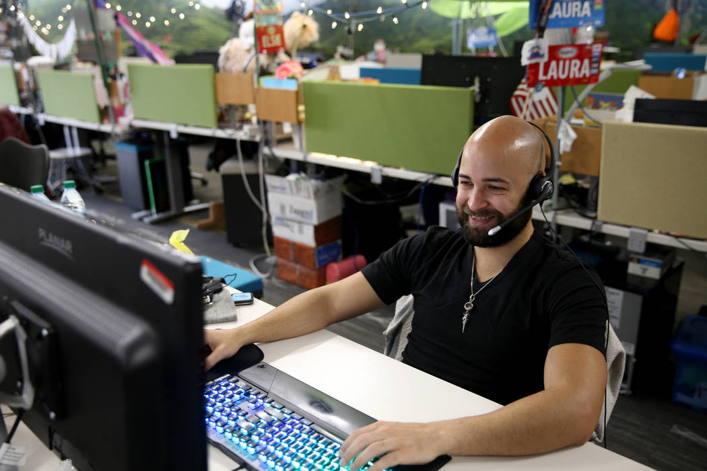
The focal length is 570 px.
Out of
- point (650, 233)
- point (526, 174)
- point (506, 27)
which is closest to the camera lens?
point (526, 174)

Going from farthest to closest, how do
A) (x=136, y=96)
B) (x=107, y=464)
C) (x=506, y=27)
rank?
(x=506, y=27) → (x=136, y=96) → (x=107, y=464)

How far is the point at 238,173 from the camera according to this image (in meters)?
3.76

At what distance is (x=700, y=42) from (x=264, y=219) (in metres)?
8.33

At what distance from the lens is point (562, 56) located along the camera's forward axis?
2.12 m

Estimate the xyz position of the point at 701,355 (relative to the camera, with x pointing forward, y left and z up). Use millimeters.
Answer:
(2123, -1304, -451)

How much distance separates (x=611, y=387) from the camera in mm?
1169

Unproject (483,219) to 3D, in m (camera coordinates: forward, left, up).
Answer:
(1.25, -0.29, 0.04)

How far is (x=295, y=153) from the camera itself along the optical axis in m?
3.29

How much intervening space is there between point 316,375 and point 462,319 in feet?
1.15

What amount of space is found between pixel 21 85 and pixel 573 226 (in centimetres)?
534

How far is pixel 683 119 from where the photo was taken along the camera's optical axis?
2090 mm

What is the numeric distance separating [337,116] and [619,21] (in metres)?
11.0

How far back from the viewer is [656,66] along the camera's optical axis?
5.70 metres

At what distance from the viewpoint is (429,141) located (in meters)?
2.67

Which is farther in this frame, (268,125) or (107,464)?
(268,125)

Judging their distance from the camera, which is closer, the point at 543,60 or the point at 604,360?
the point at 604,360

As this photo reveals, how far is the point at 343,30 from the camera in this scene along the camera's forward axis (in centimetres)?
1303

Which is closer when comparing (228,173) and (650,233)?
(650,233)

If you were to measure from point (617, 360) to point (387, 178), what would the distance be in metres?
2.54

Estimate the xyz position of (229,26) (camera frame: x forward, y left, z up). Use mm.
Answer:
(13070, 2853, 4827)

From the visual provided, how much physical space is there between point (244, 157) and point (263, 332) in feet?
9.36

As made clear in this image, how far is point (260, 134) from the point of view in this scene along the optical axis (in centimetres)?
345
